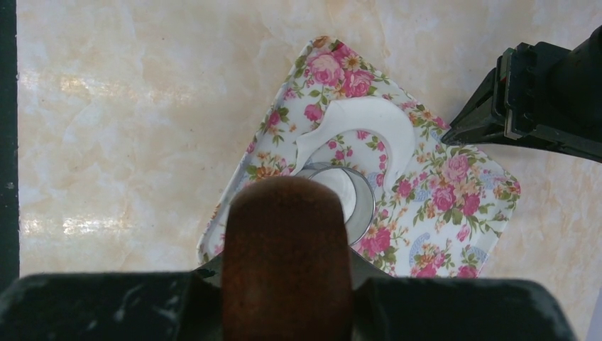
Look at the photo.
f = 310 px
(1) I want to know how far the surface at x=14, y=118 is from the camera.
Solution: approx. 0.200 meters
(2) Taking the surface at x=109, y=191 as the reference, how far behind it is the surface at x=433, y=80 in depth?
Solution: approx. 0.073 meters
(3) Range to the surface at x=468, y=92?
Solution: approx. 0.313 meters
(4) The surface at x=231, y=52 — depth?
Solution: approx. 0.234 meters
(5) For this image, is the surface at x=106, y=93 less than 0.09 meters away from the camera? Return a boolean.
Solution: false
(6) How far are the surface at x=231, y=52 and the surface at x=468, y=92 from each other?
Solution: approx. 0.238 meters
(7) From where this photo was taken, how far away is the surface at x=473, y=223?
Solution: approx. 0.344 meters
